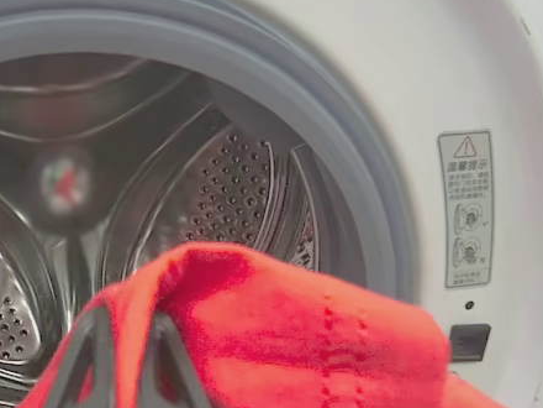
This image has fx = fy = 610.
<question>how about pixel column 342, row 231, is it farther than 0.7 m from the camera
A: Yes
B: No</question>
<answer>B</answer>
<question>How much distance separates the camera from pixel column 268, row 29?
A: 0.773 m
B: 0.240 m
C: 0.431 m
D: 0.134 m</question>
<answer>B</answer>
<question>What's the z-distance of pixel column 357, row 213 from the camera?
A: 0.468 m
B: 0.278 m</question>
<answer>B</answer>
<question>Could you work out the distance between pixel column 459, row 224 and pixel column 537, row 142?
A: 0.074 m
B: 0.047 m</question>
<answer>B</answer>
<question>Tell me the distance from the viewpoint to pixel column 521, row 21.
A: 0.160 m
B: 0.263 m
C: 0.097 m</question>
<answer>B</answer>
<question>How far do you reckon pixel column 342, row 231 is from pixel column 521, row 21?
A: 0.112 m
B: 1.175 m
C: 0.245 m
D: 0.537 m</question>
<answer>A</answer>
